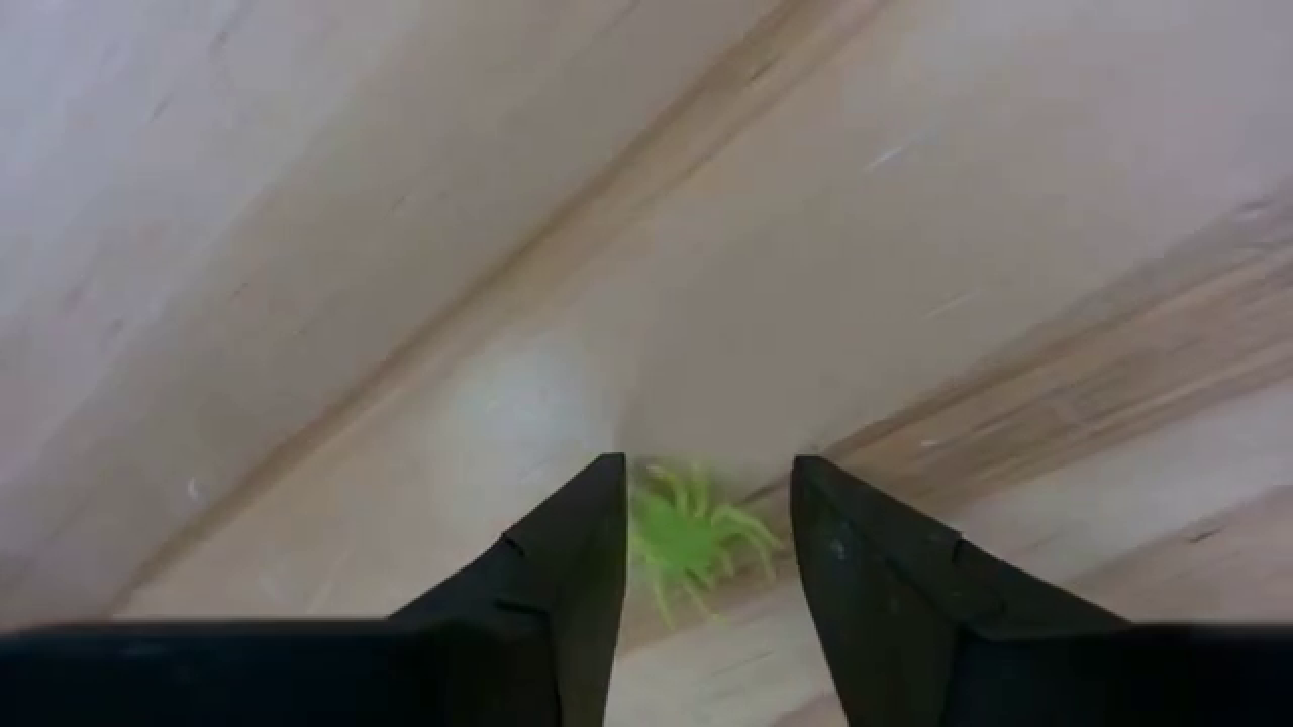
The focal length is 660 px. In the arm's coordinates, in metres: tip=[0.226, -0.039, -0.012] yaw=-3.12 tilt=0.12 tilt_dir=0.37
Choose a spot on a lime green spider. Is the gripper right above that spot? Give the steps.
Lime green spider: pixel (687, 544)
Spot straight below the gripper: (712, 483)
Offset right in the image ~ -0.004 m
Offset up in the image ~ -0.013 m
Image right, in the arm's axes = (cos(yaw), sin(yaw)) = (cos(-3.12), sin(-3.12)) = (-1.000, -0.022)
Image up, in the arm's axes = (-sin(yaw), cos(yaw)) = (0.022, -1.000)
Move = offset right * image right + offset up * image up = -0.004 * (-1.000, -0.022) + (-0.013) * (0.022, -1.000) = (0.004, 0.013) m
Target = tip + move = (0.226, -0.039) + (0.004, 0.013) = (0.230, -0.026) m
Length of the move = sqrt(0.004**2 + 0.013**2) = 0.014 m
Lined up (within 0.02 m)? 0.014 < 0.02, so yes
